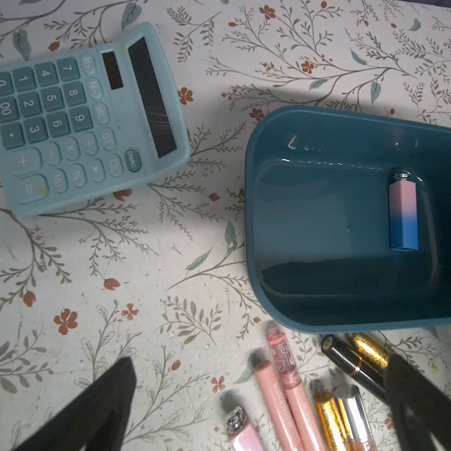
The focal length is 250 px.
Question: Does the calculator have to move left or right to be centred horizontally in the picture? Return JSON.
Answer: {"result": "right"}

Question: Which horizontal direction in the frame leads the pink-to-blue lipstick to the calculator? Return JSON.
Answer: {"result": "left"}

